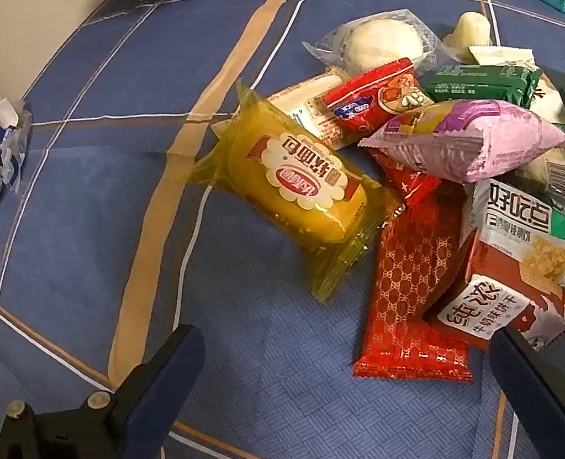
[request] Quick sanity check: point <178, 196> more than 10 cm out from the camera?
[reply] Yes.
[request] Tell me which of point <140, 79> and point <402, 99> sits nearer to the lens.
[reply] Point <402, 99>.
[request] farther from camera: point <238, 63> or point <518, 343>?
[reply] Point <238, 63>.
[request] Kindly provide the distance between point <178, 196> and point <346, 223>.
[reply] 13.1 cm.
[request] Checking: how far is point <346, 223> from my camera right now?
[reply] 15.3 cm.
